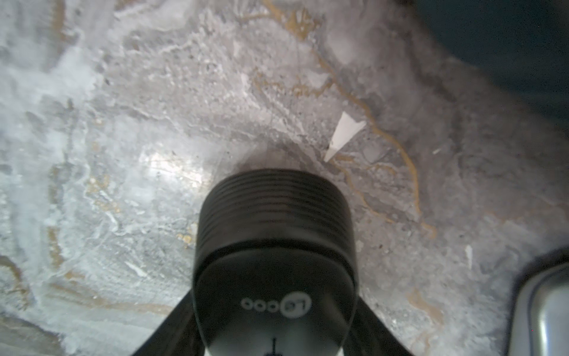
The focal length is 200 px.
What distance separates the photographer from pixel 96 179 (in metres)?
0.082

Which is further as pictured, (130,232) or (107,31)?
(130,232)

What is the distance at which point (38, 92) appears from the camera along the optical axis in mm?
72

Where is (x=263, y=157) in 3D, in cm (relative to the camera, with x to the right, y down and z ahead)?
(-0.4, -0.7, 7.9)

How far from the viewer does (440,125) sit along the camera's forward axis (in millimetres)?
75

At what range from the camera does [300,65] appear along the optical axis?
69 mm

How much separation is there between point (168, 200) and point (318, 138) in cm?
6.7

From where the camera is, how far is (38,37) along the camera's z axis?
0.067 m

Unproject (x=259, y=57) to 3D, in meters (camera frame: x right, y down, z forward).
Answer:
(-0.005, -0.038, 0.069)

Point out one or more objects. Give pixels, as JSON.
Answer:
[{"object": "ribbed black mouse", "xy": [274, 231]}]

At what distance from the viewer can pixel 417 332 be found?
107mm

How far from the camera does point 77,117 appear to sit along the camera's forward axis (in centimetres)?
7.5

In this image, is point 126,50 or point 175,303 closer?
point 126,50

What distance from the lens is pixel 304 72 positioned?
2.76 inches

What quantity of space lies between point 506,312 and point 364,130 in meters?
0.122

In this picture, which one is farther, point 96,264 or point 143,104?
point 96,264

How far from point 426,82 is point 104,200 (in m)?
0.134

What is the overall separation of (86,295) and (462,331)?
199 mm
